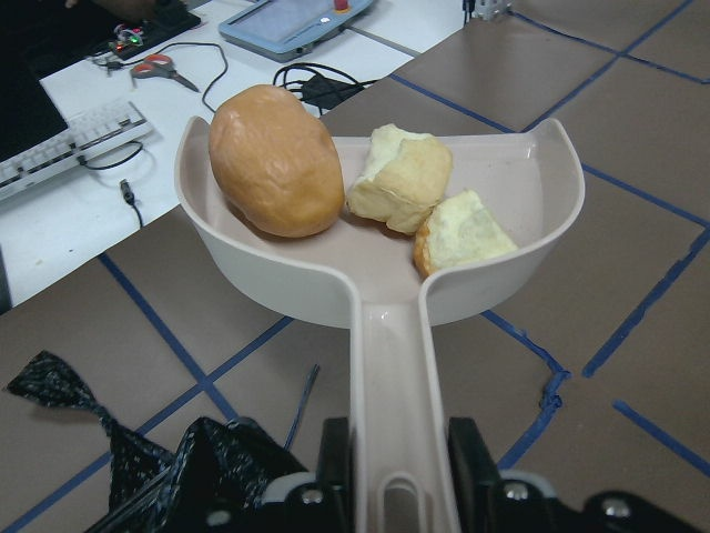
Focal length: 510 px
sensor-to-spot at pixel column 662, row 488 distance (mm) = 398
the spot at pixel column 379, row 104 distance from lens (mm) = 791
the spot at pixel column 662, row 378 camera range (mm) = 459
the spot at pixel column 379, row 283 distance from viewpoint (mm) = 232
